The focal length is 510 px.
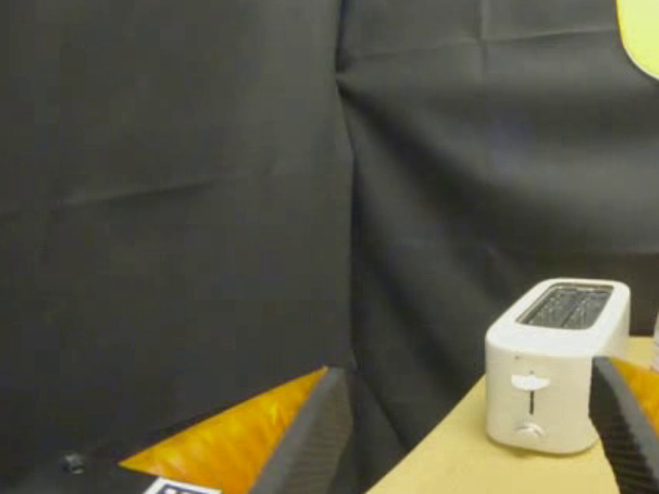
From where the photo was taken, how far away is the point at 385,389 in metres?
1.064

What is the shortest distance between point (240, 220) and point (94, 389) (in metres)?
0.379

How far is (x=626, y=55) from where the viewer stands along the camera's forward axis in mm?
626

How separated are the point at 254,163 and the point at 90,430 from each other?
54.4 cm

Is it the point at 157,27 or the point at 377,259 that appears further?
the point at 377,259

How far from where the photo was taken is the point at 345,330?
3.120 feet

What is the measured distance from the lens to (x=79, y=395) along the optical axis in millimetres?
619

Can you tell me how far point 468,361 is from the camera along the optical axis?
0.952 meters

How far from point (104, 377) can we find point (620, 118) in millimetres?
888

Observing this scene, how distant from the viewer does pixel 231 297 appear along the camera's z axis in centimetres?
78.2

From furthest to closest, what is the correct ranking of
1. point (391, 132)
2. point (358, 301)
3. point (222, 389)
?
1. point (358, 301)
2. point (391, 132)
3. point (222, 389)

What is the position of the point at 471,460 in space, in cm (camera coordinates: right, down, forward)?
(14.1, 28.7, 52.0)

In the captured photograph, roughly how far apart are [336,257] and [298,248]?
0.093 metres

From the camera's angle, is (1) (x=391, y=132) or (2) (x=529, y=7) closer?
(2) (x=529, y=7)

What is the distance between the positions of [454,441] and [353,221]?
54.6 cm

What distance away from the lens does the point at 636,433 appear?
0.096 metres

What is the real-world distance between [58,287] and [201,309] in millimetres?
225

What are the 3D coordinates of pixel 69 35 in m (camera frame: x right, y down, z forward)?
(-0.376, -0.289, 0.565)

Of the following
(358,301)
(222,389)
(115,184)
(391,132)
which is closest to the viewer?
(115,184)

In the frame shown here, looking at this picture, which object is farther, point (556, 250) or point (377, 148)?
point (377, 148)

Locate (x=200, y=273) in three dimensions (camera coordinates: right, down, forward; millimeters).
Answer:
(-196, 51, 744)

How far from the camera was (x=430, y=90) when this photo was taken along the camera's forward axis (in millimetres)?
828

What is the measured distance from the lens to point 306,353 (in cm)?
88.6
